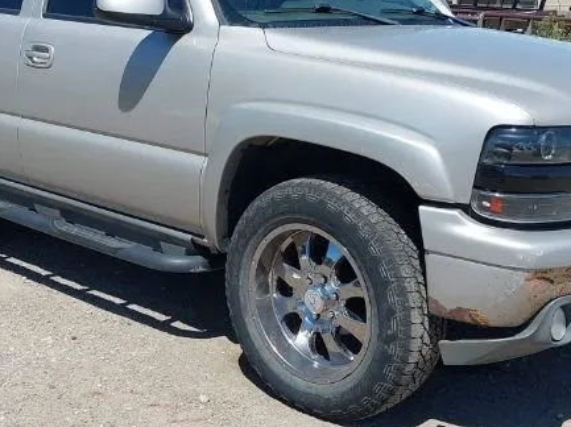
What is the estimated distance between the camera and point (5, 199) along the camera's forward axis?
16.5 ft

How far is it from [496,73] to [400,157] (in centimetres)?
51

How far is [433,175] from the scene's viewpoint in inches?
124

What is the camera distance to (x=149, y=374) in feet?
13.4

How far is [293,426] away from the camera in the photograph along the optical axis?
3.67 metres

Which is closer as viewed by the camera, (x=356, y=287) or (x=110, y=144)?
(x=356, y=287)

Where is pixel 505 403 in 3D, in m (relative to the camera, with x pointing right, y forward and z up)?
(0.89, 3.92, -0.77)

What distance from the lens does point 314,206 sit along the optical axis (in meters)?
3.49

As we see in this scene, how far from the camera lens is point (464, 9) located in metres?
14.8

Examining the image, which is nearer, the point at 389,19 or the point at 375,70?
the point at 375,70

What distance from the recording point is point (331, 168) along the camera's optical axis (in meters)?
3.78

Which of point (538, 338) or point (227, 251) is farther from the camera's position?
point (227, 251)

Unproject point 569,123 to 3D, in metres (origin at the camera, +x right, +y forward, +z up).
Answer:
(0.94, 3.14, 0.30)

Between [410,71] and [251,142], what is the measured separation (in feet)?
2.32

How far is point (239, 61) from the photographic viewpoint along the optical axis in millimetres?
3732

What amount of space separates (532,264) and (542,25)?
647 inches

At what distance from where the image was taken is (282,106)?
357cm

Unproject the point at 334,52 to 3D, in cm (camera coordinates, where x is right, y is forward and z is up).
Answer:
(19, 359, 61)

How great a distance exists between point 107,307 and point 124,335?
1.27ft

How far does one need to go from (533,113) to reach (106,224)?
2.15 meters

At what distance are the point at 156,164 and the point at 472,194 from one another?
4.88 feet
